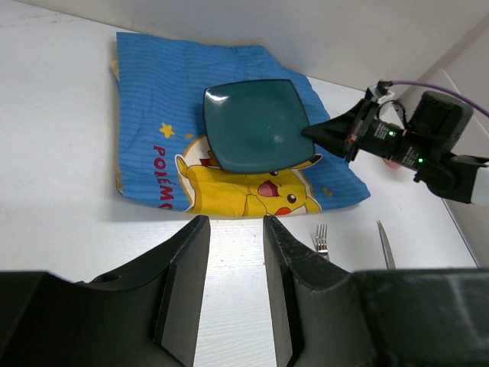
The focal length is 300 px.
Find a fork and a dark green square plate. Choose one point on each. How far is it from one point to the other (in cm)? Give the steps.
Fork: pixel (319, 244), depth: about 52.8 cm
Dark green square plate: pixel (257, 118), depth: about 53.5 cm
Offset across the image: about 24.9 cm
Depth offset = 53.5 - 52.8 = 0.7 cm
Straight-line distance = sqrt(offset across the image^2 + depth offset^2) = sqrt(24.9^2 + 0.7^2) = 24.9 cm
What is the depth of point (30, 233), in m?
0.353
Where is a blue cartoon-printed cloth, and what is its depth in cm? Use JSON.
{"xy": [169, 171], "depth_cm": 46.2}
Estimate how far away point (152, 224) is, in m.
0.420
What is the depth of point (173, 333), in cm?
8.0
